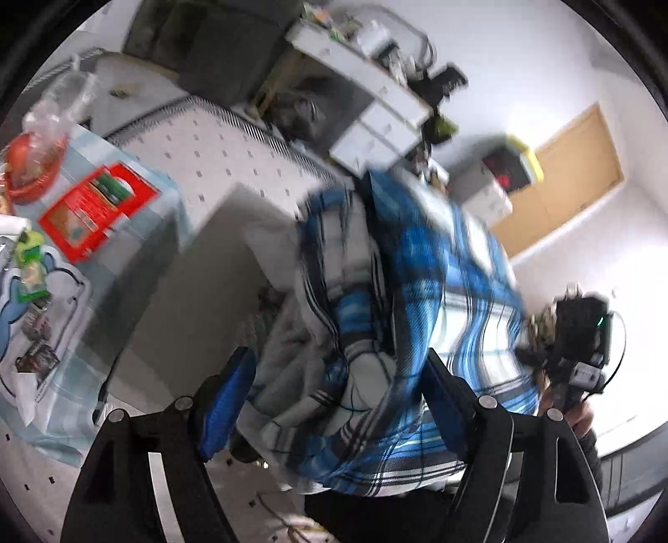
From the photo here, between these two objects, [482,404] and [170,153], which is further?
[170,153]

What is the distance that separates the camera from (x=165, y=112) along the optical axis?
0.870m

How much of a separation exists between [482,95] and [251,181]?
1.562 metres

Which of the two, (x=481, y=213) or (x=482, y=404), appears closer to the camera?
(x=482, y=404)

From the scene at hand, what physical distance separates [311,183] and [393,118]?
578 millimetres

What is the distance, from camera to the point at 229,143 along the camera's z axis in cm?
107.8

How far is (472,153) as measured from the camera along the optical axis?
148.9cm

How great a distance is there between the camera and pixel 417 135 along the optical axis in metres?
1.165

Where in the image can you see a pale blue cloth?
[167, 196]

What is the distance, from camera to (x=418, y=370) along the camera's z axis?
0.102 m

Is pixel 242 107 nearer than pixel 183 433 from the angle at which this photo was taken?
No

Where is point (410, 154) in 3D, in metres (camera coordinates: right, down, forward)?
(0.433, -0.747, 1.304)

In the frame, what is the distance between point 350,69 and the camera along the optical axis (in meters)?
0.929

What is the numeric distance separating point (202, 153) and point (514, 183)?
69.79 inches

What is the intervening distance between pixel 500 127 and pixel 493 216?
2.256 feet

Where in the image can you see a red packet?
(96, 209)

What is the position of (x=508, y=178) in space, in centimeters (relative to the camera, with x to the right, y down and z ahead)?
(108.8, -65.9, 124.7)

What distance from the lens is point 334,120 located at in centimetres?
124.9

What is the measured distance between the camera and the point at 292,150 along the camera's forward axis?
1.371 m

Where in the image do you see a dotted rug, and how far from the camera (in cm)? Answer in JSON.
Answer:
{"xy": [217, 154], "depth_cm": 99.8}
